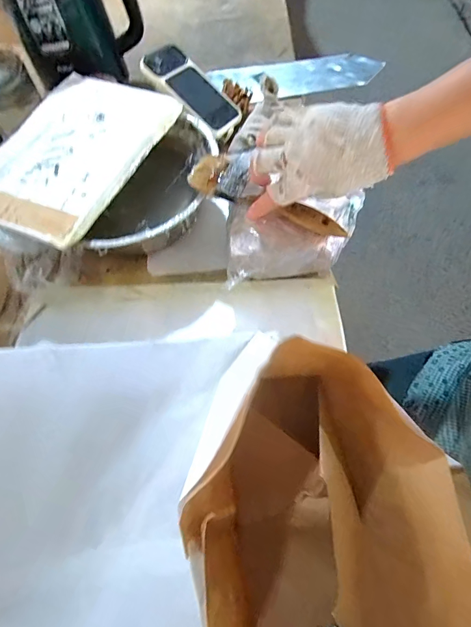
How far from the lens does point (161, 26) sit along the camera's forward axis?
71.0 centimetres

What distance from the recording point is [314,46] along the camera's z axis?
1.923 metres

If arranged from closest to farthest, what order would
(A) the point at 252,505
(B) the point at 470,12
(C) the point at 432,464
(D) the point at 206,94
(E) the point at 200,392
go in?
(C) the point at 432,464
(A) the point at 252,505
(E) the point at 200,392
(D) the point at 206,94
(B) the point at 470,12

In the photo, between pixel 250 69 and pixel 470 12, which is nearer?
pixel 250 69

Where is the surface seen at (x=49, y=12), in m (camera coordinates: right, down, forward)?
(-0.261, -0.423, 0.507)

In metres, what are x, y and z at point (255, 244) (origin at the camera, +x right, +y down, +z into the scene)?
(0.022, -0.076, 0.400)

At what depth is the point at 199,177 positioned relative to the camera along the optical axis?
0.402 meters

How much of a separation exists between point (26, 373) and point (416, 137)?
1.285ft

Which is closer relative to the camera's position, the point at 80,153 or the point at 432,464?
the point at 432,464

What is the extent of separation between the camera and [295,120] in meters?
0.331

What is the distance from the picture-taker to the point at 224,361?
37.7 centimetres

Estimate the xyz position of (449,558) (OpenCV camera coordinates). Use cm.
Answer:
(14.7, 16.7, 25.3)

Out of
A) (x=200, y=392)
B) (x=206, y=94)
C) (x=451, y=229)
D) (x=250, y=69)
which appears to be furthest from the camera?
(x=451, y=229)

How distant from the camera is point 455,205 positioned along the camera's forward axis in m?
1.275

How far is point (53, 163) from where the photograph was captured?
0.438 metres

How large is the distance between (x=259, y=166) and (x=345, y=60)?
42.3cm

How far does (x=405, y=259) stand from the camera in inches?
48.22

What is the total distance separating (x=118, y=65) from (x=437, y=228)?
110.9 centimetres

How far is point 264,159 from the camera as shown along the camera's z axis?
34.3 centimetres

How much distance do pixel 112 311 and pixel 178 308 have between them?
0.079 meters

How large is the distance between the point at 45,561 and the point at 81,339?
0.211 m

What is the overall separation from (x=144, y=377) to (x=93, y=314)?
0.127 m

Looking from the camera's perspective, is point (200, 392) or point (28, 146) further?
point (28, 146)
